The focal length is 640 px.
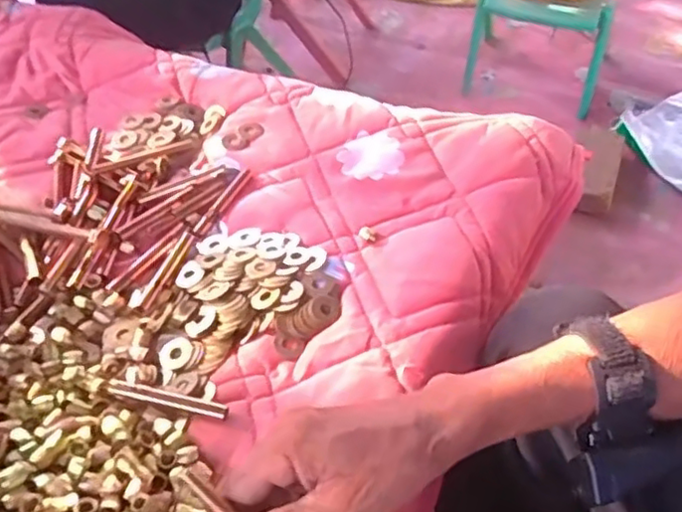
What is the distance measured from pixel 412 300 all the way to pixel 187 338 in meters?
0.175

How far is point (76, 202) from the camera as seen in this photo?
600mm

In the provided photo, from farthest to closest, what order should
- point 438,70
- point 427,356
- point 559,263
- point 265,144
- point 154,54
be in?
point 438,70
point 559,263
point 154,54
point 265,144
point 427,356

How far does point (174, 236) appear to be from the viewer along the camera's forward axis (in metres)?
0.573

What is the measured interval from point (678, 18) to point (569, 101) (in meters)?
0.801

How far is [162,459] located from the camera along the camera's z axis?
437mm

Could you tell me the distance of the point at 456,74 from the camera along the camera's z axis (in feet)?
5.517

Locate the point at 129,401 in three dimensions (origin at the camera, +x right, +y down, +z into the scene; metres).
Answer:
(-0.144, 0.100, 0.465)

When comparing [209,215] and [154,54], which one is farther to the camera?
[154,54]

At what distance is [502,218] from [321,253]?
0.533ft

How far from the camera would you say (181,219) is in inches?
23.48

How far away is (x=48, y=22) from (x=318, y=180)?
437mm

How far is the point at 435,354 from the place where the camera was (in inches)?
18.86

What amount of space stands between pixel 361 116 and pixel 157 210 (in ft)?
0.694

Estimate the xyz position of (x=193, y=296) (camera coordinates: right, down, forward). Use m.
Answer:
(-0.116, 0.032, 0.531)

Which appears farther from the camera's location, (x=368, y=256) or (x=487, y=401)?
(x=368, y=256)

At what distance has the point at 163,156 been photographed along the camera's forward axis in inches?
25.57

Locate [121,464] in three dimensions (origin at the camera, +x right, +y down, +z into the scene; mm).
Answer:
(-134, 128, 418)

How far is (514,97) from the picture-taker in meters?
1.687

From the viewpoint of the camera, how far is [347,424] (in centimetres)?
34.0

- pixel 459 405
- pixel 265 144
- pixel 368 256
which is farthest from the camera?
pixel 265 144

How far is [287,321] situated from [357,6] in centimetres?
160.0

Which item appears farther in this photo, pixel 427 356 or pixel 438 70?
pixel 438 70
